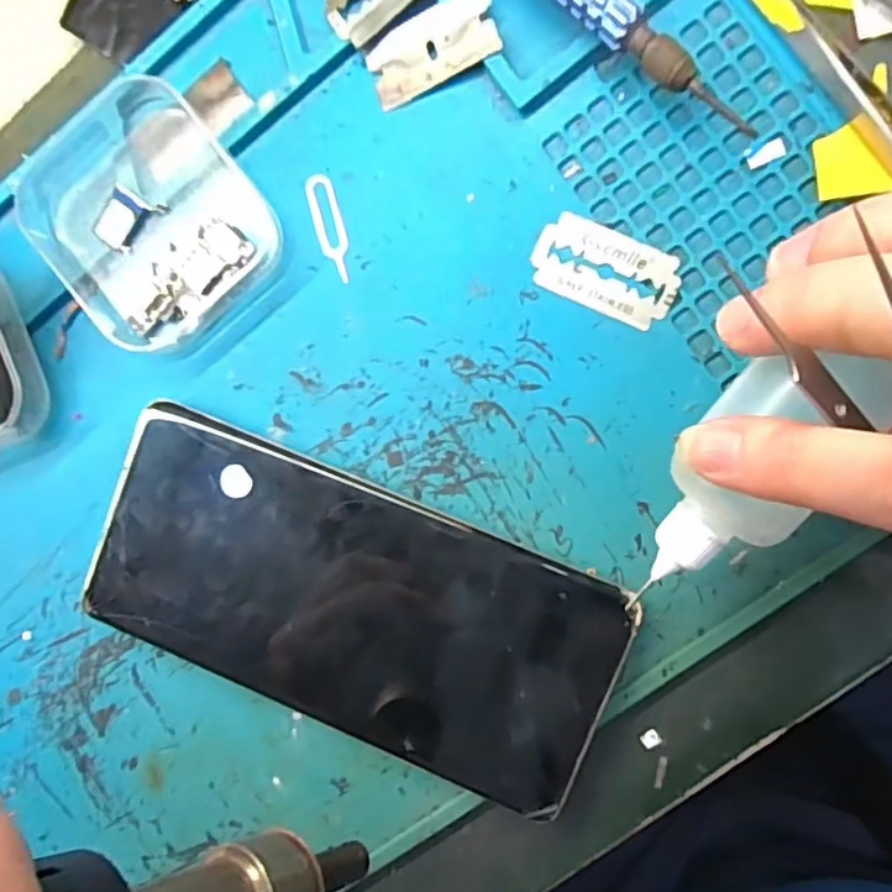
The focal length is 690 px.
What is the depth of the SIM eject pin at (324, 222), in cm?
21.3
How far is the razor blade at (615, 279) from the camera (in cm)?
20.3
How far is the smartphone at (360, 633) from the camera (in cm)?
21.4
